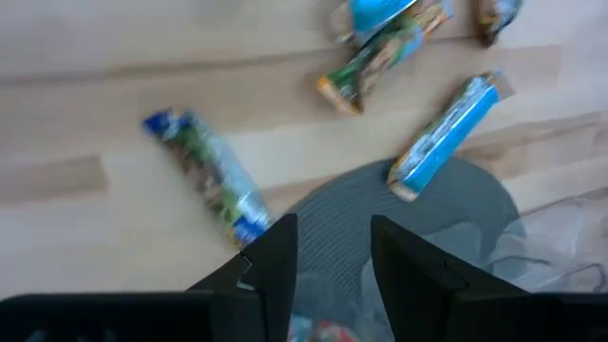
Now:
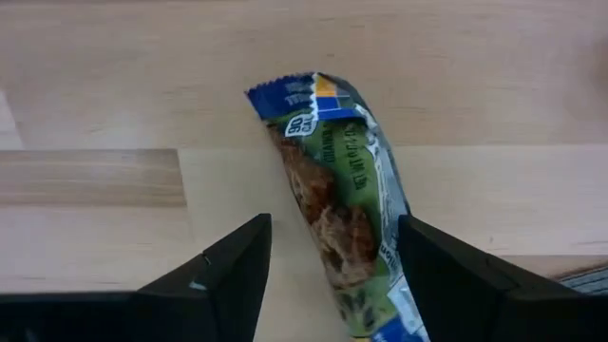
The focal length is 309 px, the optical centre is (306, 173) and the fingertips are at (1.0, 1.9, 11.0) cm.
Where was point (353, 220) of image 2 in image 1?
[205, 167]
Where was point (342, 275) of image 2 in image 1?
[206, 196]
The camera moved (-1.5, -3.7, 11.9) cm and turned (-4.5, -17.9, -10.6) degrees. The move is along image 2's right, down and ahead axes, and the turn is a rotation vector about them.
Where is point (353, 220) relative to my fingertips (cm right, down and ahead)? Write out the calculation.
In image 1: (205, 167)
Lens distortion: small
Corrected for the turn = (205, 167) rotated by (4.5, 17.9, 10.6) degrees = (309, 134)
Parallax in y = 134 − 220 = -86 px
Pixels from centre = 134 − 173 = -39 px
Depth = (focal length × move down − pixels from centre × move ahead) / parallax = (309 × (-3.7) − (-39) × 11.9) / (-86) = (-1143.3 − (-464.1)) / (-86) = -679.2 / (-86) = 7.9 cm
Right of the camera = (x − centre x) × depth / focal length = (353 − 306) × 7.9 / 309 = 1.2 cm
Down from the camera = (y − centre y) × depth / focal length = (220 − 173) × 7.9 / 309 = 1.2 cm
From the fingertips = (right, down, depth) − fingertips = (1.2, 1.2, 7.9) − (1.0, 1.9, 11.0) = (0.2, -0.7, -3.1) cm
Between the fingers? maybe
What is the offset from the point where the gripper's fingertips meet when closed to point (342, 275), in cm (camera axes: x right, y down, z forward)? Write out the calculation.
In image 1: (206, 196)
Lens distortion: small
Corrected for the turn = (206, 196) rotated by (4.5, 17.9, 10.6) degrees = (305, 162)
Parallax in y = 162 − 275 = -113 px
Pixels from centre = 162 − 173 = -11 px
Depth = (focal length × move down − pixels from centre × move ahead) / parallax = (309 × (-3.7) − (-11) × 11.9) / (-113) = (-1143.3 − (-130.9)) / (-113) = -1012.4 / (-113) = 9.0 cm
Right of the camera = (x − centre x) × depth / focal length = (342 − 306) × 9.0 / 309 = 1.0 cm
Down from the camera = (y − centre y) × depth / focal length = (275 − 173) × 9.0 / 309 = 3.0 cm
From the fingertips = (right, down, depth) − fingertips = (1.0, 3.0, 9.0) − (1.0, 1.9, 11.0) = (0.0, 1.1, -2.0) cm
Between the fingers? yes
